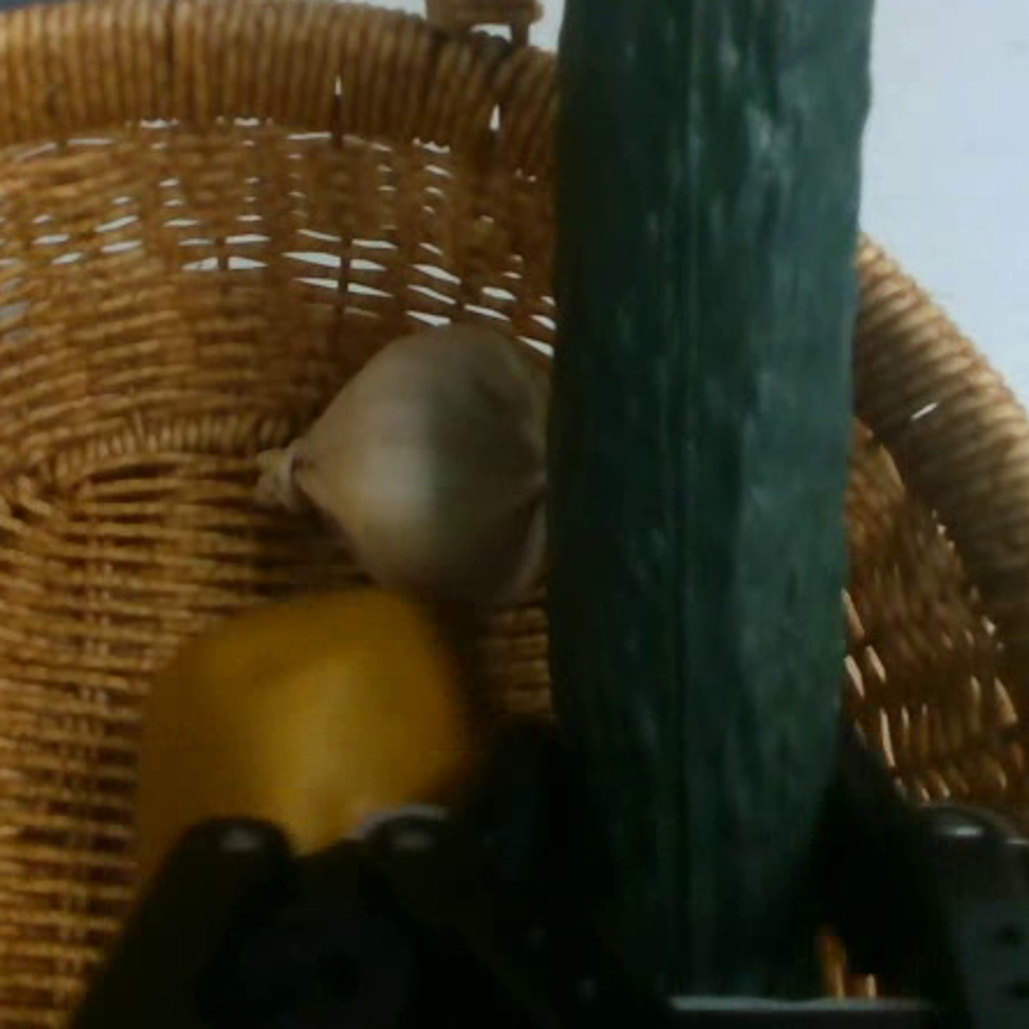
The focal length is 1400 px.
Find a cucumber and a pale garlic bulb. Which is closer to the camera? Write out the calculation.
Cucumber: at (712, 86), depth: about 13.9 cm
Pale garlic bulb: at (425, 457), depth: about 22.6 cm
Depths: 13.9 < 22.6
Answer: cucumber
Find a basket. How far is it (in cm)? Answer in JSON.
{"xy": [38, 263], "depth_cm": 25.3}
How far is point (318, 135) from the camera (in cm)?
23.6
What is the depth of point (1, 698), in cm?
25.7
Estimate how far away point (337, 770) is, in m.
0.200
